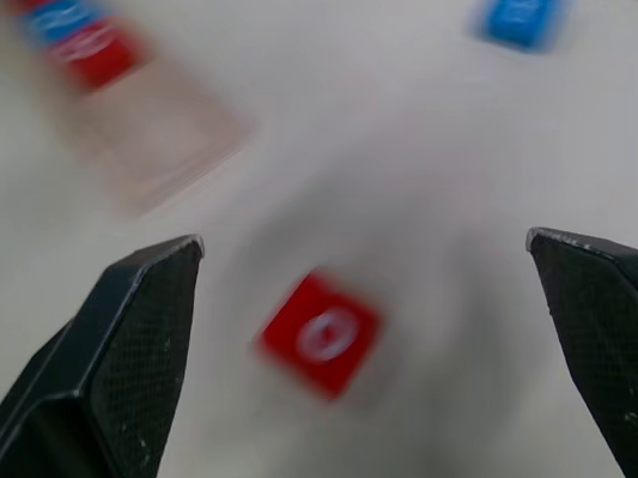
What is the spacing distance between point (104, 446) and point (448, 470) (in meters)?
0.10

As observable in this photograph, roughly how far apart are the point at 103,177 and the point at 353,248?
0.357 ft

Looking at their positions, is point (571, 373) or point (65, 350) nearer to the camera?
point (65, 350)

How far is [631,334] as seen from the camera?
0.230 feet

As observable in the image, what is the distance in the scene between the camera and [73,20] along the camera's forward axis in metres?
0.23

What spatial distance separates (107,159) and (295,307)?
0.354 ft

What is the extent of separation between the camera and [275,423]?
0.447 ft

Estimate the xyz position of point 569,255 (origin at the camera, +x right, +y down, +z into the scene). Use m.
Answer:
(0.047, 0.003, 0.087)

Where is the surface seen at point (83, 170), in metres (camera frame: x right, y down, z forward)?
(-0.099, -0.029, 0.196)

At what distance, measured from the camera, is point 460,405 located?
0.14 metres

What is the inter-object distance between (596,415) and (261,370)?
0.298ft

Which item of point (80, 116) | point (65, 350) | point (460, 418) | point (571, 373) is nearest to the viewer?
point (65, 350)

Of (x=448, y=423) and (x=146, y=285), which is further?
(x=448, y=423)

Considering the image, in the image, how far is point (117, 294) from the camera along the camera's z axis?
0.230 feet

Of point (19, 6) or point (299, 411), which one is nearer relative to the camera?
point (299, 411)

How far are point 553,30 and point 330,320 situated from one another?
0.557 ft

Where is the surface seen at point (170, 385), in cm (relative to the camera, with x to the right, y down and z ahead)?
(-2.6, 2.5, 8.2)

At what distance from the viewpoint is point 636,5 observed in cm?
21.4

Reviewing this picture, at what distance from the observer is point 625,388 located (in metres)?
0.07

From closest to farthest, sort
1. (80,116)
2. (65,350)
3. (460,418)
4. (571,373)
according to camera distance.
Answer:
(65,350) → (571,373) → (460,418) → (80,116)

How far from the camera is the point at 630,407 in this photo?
0.07m

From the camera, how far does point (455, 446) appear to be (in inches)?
5.09
